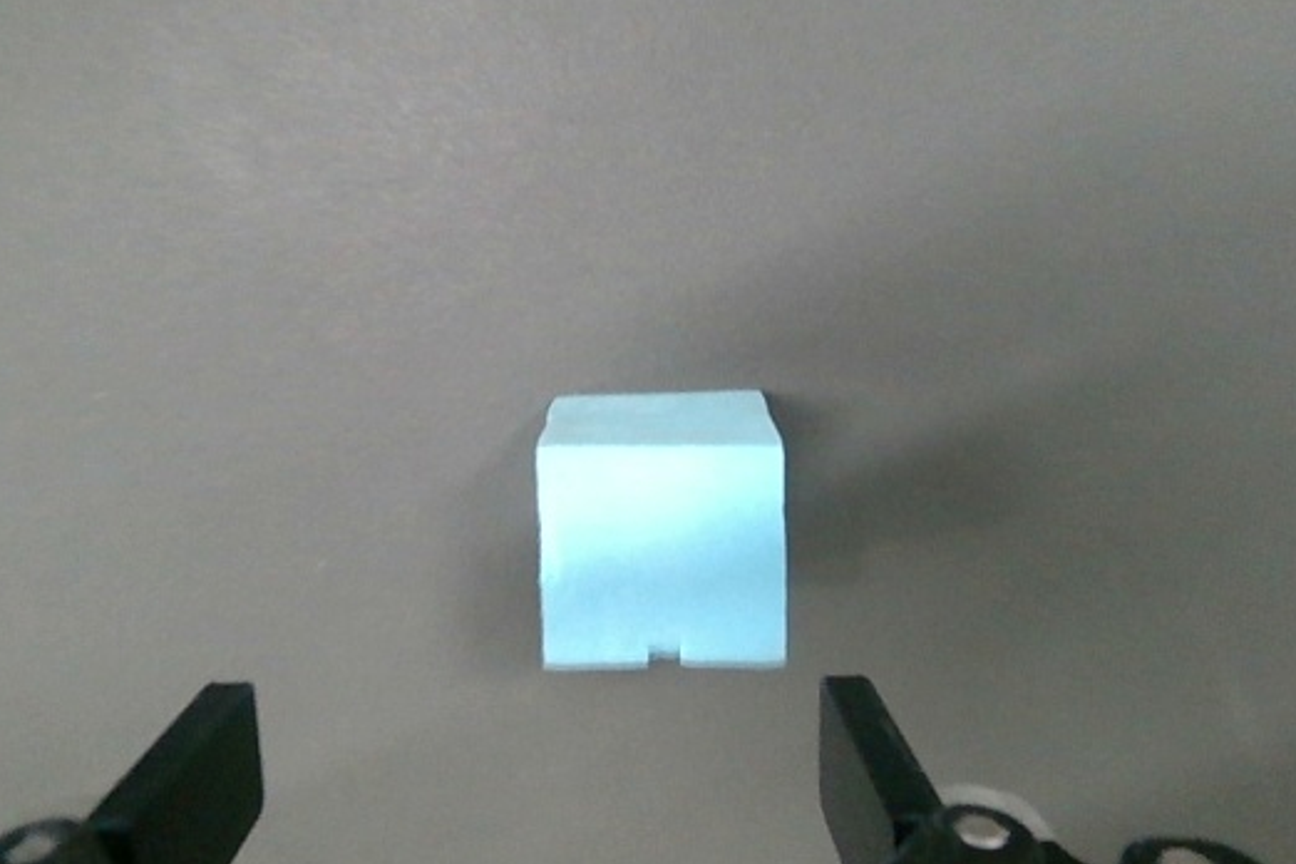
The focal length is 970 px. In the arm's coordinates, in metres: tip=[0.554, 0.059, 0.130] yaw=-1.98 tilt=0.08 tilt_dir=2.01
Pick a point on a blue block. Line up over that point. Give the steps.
Blue block: pixel (664, 532)
Spot straight below the gripper: (576, 597)
Gap right in the picture ≈ 0.021 m
Gap up in the picture ≈ 0.016 m
Picture right, in the arm's axes = (cos(yaw), sin(yaw)) = (cos(-1.98), sin(-1.98)) = (-0.398, -0.917)
Picture up, in the arm's axes = (-sin(yaw), cos(yaw)) = (0.917, -0.398)
Move = gap right × picture right + gap up × picture up = 0.021 × (-0.398, -0.917) + 0.016 × (0.917, -0.398) = (0.006, -0.026) m
New position = tip + move = (0.554, 0.059) + (0.006, -0.026) = (0.560, 0.033) m
Distance to move = √(0.006² + (-0.026)²) = 0.027 m
Lined up to begin with (within 0.02 m)? 0.027 ≥ 0.02, so no
